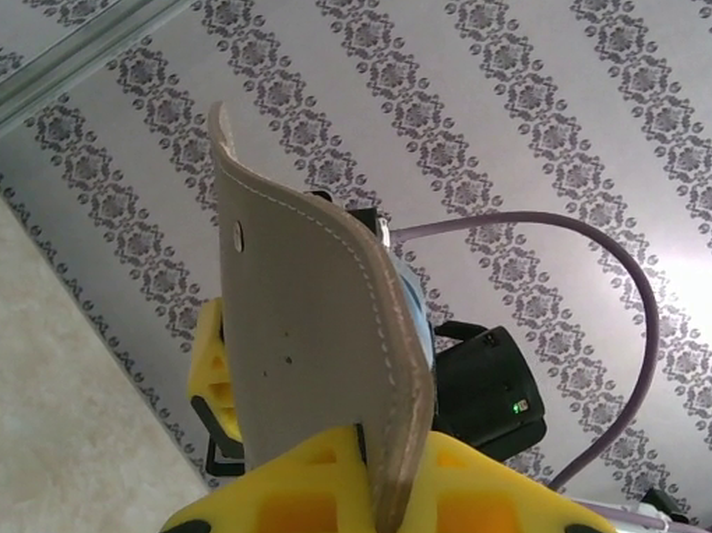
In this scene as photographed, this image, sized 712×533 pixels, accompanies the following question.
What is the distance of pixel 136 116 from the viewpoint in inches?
28.48

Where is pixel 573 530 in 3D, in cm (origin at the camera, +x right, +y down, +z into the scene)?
(2.4, 2.9, 6.0)

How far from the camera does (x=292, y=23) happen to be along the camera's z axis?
2.288 feet

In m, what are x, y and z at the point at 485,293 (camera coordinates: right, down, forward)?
(0.170, 0.036, 0.716)

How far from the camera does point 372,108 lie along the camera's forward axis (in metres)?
0.704

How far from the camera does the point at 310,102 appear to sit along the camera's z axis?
0.708 meters

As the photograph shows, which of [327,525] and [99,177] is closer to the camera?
[327,525]

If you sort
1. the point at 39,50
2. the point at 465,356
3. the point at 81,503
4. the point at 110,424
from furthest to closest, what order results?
1. the point at 39,50
2. the point at 110,424
3. the point at 81,503
4. the point at 465,356

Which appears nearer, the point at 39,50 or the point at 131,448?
the point at 131,448

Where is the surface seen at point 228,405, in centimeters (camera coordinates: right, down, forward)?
(-4.3, 4.7, 18.7)

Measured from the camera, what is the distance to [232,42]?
0.705 metres

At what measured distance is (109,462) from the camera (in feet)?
1.855

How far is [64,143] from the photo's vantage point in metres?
0.732

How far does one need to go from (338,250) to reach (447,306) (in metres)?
0.643

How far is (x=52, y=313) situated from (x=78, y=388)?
96 millimetres

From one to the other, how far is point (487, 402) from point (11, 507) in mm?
391

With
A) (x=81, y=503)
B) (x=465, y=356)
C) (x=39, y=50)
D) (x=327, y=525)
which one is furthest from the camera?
(x=39, y=50)

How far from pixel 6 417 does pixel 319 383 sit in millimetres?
496

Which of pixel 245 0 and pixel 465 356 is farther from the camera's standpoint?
pixel 245 0

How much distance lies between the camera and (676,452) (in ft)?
2.416

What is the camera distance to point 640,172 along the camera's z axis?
0.691m

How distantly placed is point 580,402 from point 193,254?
0.556 m

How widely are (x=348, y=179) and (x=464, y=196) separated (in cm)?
15.2
